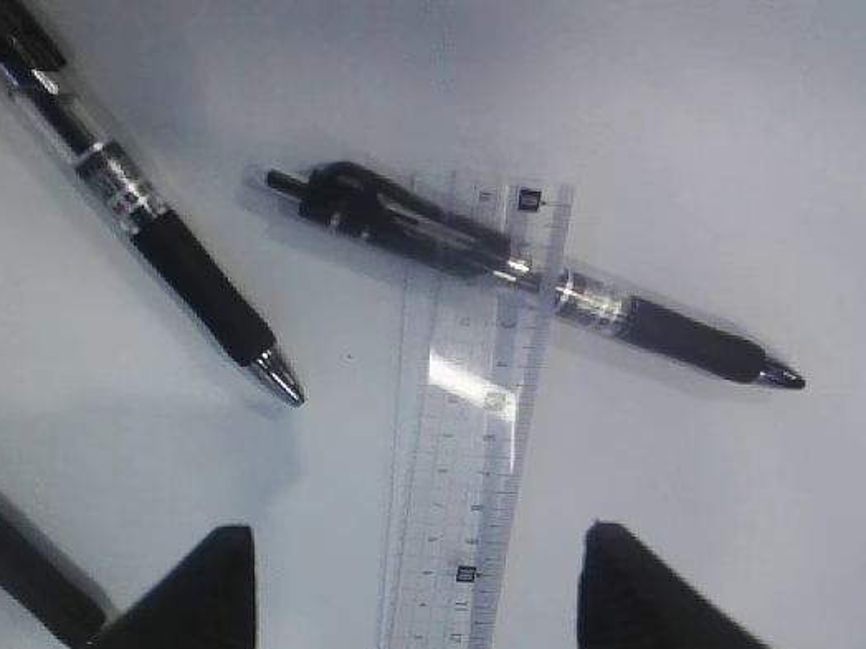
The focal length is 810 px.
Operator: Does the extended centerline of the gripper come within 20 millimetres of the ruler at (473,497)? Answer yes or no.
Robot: No
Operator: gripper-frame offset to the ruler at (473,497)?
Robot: Right: 16 millimetres; down: 36 millimetres; forward: 87 millimetres
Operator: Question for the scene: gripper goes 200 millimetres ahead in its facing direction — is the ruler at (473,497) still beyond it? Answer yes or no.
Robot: No
